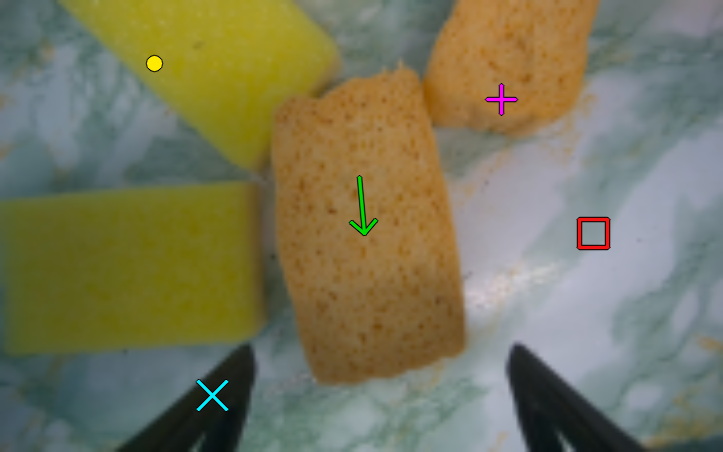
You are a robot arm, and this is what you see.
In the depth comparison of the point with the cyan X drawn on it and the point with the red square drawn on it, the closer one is the point with the cyan X drawn on it.
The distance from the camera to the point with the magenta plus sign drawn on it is 9.4 centimeters.
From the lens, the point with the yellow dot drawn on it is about 11.5 centimeters away.
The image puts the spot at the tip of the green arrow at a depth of 10.3 centimeters.
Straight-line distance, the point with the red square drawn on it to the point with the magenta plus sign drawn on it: 8.5 centimeters.
